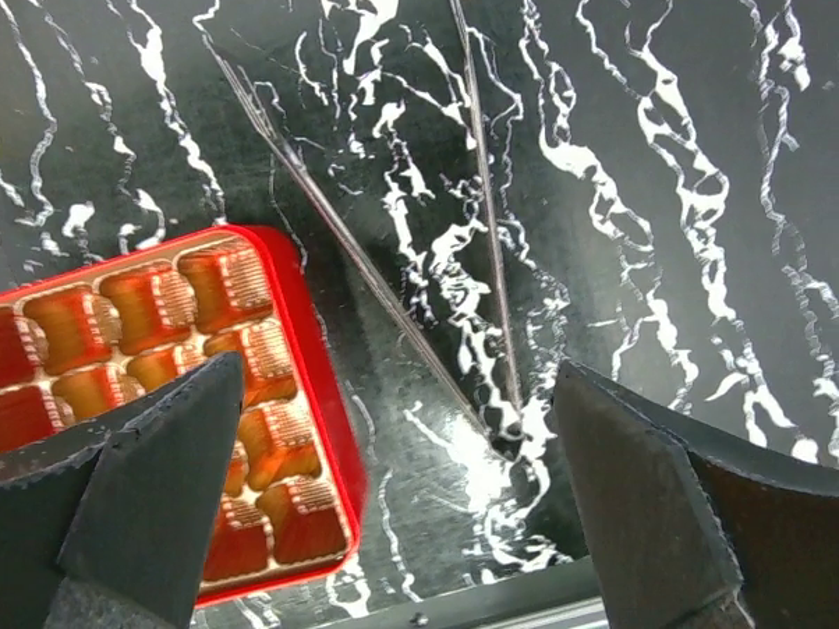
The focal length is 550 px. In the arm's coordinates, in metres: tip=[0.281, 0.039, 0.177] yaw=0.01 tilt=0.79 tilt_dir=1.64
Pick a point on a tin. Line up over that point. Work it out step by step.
Tin: at (128, 378)
Spot straight below the gripper: (414, 308)
Gap right in the image ≈ -0.165 m
Gap up in the image ≈ -0.039 m
Image right, in the arm's axes = (cos(yaw), sin(yaw)) = (cos(0.01), sin(0.01)) = (1.000, 0.010)
Image up, in the arm's axes = (-sin(yaw), cos(yaw)) = (-0.010, 1.000)
Move = gap right · image right + gap up · image up = -0.165 · (1.000, 0.010) + (-0.039) · (-0.010, 1.000) = (-0.165, -0.041) m
New position = tip + move = (0.281, 0.039) + (-0.165, -0.041) = (0.116, -0.002) m
Length of the move = √((-0.165)² + (-0.041)²) = 0.170 m
Lined up already (within 0.02 m)? 0.170 ≥ 0.02, so no
